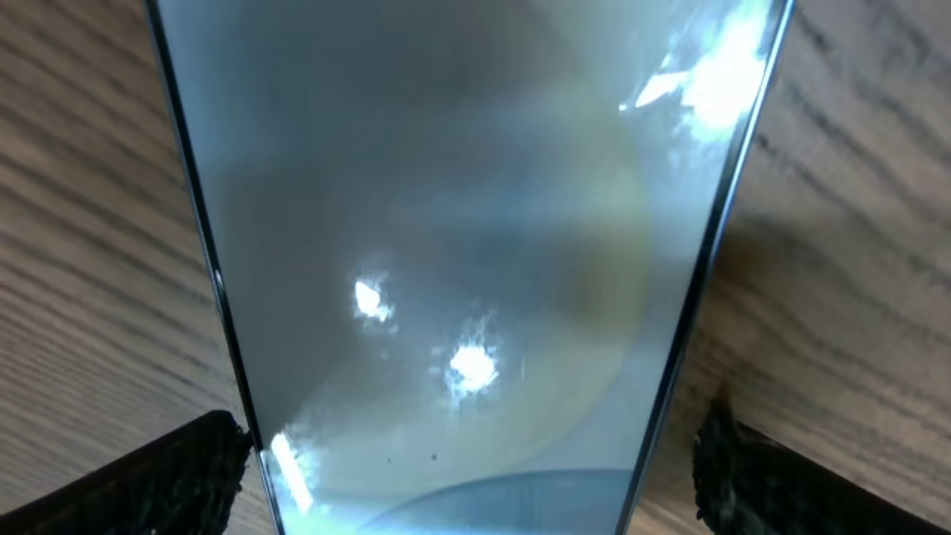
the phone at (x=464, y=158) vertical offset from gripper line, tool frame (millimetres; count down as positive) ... -55
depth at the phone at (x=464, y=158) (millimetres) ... 73
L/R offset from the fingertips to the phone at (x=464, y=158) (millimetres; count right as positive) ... -1
